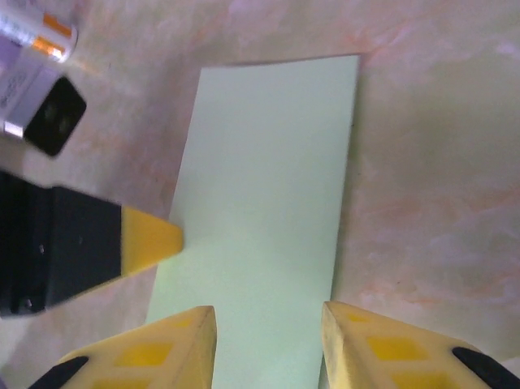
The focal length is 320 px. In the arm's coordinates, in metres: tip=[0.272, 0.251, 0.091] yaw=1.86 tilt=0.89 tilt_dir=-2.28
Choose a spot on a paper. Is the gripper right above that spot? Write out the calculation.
Paper: pixel (268, 179)
Spot straight below the gripper: (356, 303)
Gap right in the image ≈ -0.047 m
Gap up in the image ≈ 0.072 m
Image right, in the arm's axes = (cos(yaw), sin(yaw)) = (cos(1.86), sin(1.86)) = (-0.285, 0.958)
Image up, in the arm's axes = (-sin(yaw), cos(yaw)) = (-0.958, -0.285)
Move = gap right × image right + gap up × image up = -0.047 × (-0.285, 0.958) + 0.072 × (-0.958, -0.285) = (-0.056, -0.066) m
Target = tip + move = (0.272, 0.251) + (-0.056, -0.066) = (0.216, 0.185) m
Distance to move = √((-0.056)² + (-0.066)²) = 0.087 m
Lined up (within 0.02 m)? 0.087 ≥ 0.02, so no
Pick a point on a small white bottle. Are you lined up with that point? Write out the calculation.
Small white bottle: pixel (32, 33)
Spot straight below the gripper: (356, 303)
Gap right in the image ≈ -0.332 m
Gap up in the image ≈ 0.297 m
Image right, in the arm's axes = (cos(yaw), sin(yaw)) = (cos(1.86), sin(1.86)) = (-0.285, 0.958)
Image up, in the arm's axes = (-sin(yaw), cos(yaw)) = (-0.958, -0.285)
Move = gap right × image right + gap up × image up = -0.332 × (-0.285, 0.958) + 0.297 × (-0.958, -0.285) = (-0.190, -0.403) m
Target = tip + move = (0.272, 0.251) + (-0.190, -0.403) = (0.082, -0.152) m
Distance to move = √((-0.190)² + (-0.403)²) = 0.446 m
Lined up (within 0.02 m)? 0.446 ≥ 0.02, so no
